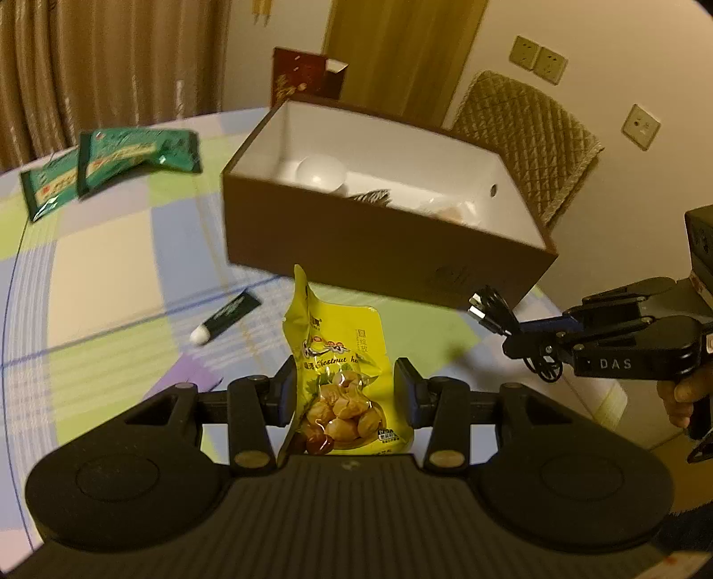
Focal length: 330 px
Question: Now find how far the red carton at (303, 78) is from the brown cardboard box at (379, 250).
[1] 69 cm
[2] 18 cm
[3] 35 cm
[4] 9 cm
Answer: 3

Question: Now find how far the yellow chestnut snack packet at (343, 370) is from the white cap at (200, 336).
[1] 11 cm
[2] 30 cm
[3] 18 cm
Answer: 3

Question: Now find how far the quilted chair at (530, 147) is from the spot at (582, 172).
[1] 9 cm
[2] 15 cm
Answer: 2

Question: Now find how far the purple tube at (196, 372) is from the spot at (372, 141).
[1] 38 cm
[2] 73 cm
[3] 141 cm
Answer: 1

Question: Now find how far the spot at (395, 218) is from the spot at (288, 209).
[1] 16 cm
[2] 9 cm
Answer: 2

